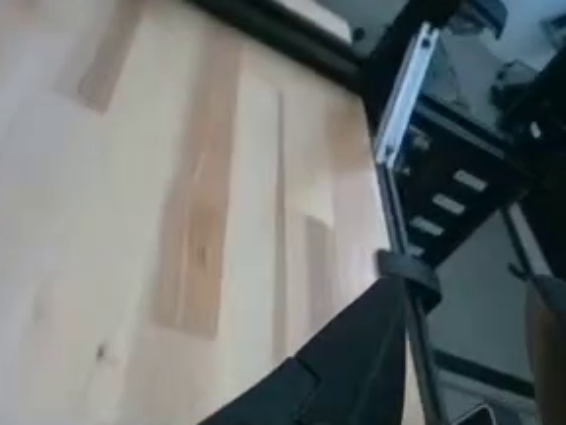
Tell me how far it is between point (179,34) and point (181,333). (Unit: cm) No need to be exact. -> Looks like 32 cm.
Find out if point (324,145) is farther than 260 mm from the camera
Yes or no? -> Yes
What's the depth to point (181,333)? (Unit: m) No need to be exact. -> Maybe 0.36 m.
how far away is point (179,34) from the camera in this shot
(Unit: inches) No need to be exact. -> Its depth is about 23 in.
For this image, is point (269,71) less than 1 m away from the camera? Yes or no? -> Yes
